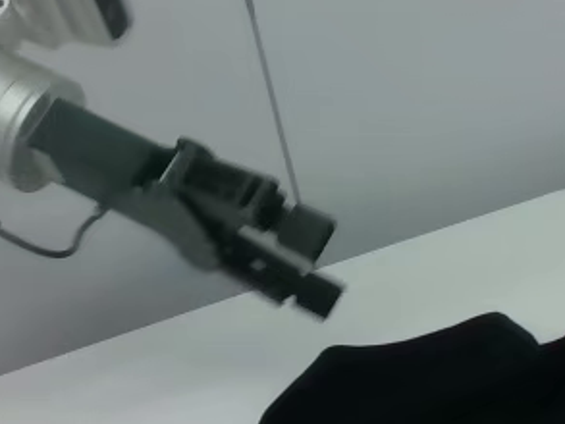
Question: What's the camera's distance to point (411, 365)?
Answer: 64 cm

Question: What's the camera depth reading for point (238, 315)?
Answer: 78 cm

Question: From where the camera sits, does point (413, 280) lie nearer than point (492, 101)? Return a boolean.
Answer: True

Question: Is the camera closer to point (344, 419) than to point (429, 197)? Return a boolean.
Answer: True

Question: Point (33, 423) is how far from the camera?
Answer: 70 cm

